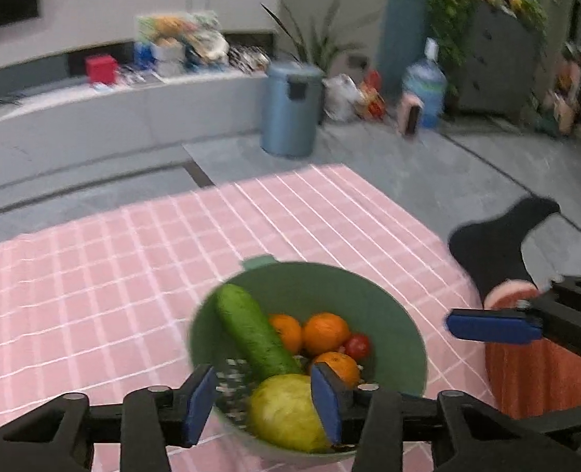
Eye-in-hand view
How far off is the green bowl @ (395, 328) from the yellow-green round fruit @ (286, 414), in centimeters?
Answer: 14.8 centimetres.
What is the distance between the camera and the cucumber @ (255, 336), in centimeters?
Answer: 30.3 centimetres.
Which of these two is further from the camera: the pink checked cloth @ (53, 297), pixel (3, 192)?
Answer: Pixel (3, 192).
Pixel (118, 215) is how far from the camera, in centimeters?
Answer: 53.9 centimetres.
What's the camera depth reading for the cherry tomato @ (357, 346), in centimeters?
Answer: 35.0 centimetres.
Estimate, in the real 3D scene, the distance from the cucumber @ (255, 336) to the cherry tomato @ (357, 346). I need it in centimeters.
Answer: 10.6 centimetres.
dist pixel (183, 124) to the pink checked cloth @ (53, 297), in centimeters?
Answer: 143.8 centimetres.
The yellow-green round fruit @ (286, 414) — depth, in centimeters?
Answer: 23.2 centimetres.
